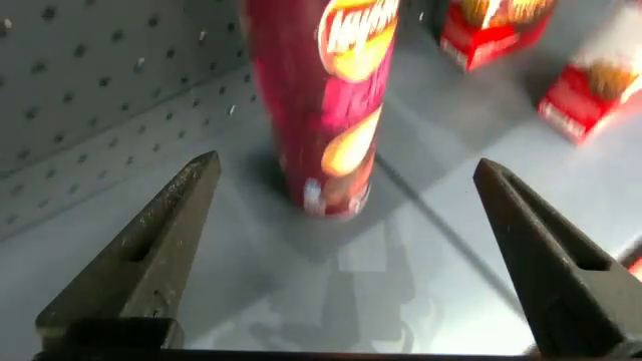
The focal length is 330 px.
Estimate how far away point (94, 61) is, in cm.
20.0
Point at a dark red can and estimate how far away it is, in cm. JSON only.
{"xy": [319, 40], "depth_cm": 11.1}
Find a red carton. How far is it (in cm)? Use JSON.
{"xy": [494, 26], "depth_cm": 29.0}
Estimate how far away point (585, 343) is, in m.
0.070
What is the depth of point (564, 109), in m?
0.271
